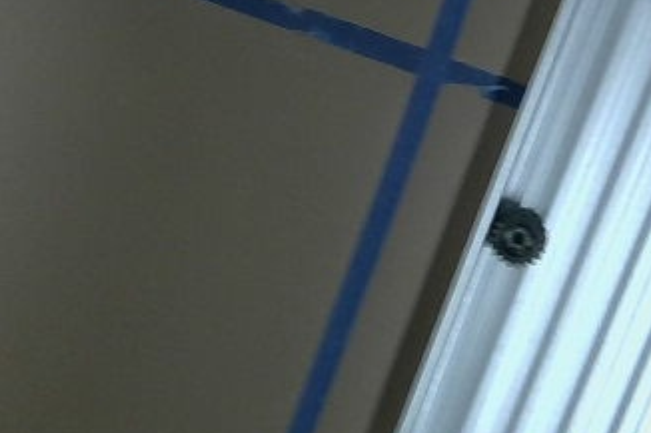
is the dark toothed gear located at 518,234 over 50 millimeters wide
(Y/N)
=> N
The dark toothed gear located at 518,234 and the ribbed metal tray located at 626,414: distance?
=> Approximately 90 millimeters.
